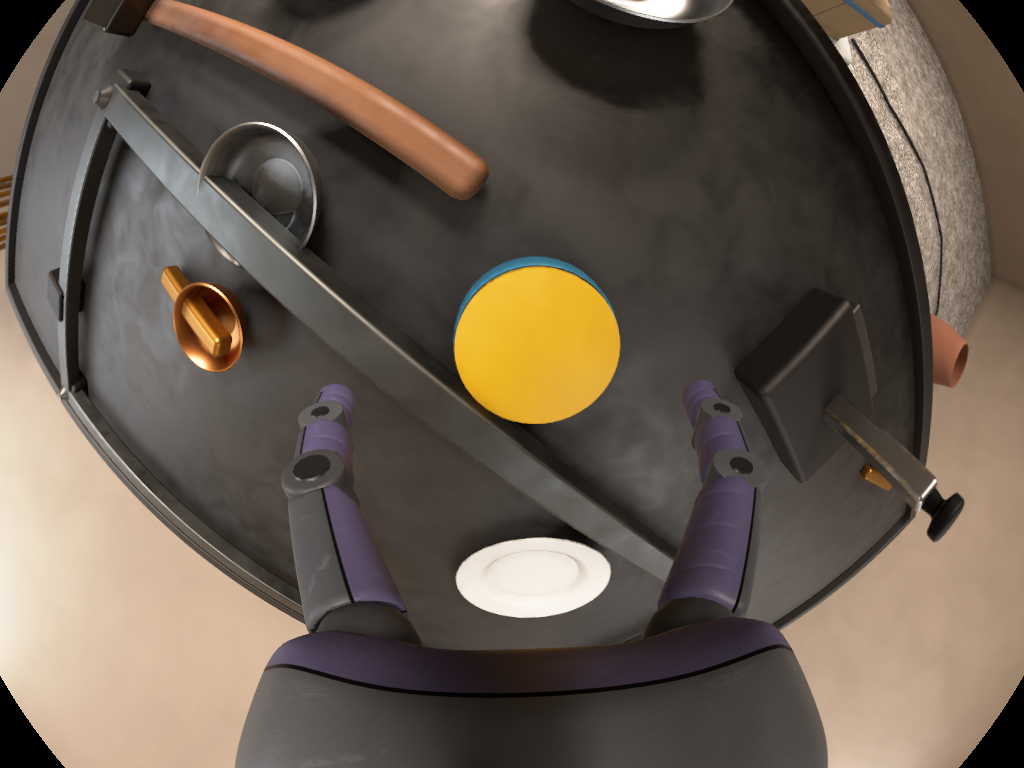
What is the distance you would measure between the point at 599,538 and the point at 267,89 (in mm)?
471

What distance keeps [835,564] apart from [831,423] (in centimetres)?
60.4

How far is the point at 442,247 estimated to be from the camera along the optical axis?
0.736 ft

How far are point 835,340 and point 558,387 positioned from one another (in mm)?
232

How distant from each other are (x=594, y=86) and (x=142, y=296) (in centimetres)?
46.4

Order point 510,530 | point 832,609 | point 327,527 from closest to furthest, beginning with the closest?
point 327,527
point 510,530
point 832,609

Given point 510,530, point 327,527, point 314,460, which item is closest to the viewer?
point 327,527

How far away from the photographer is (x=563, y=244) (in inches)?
8.81

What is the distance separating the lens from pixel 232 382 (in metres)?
0.269

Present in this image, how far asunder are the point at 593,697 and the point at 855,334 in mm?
332

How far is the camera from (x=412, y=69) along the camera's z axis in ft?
0.542

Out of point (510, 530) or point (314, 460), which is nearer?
point (314, 460)

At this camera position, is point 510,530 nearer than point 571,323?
No

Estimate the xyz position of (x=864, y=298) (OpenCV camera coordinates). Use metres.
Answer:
(0.361, -0.088, 0.228)

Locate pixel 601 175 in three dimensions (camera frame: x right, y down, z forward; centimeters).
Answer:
(5.9, -13.8, 20.2)

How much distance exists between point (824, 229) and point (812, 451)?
0.204 m

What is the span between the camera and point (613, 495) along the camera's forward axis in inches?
12.77

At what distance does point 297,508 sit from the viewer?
70 millimetres

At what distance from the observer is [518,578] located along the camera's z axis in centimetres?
38.0

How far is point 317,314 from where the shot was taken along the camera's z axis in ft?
0.659

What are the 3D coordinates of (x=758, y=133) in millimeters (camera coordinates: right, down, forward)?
(188, -191, 176)

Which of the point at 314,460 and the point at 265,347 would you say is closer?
the point at 314,460

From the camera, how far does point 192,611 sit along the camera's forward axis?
512 millimetres
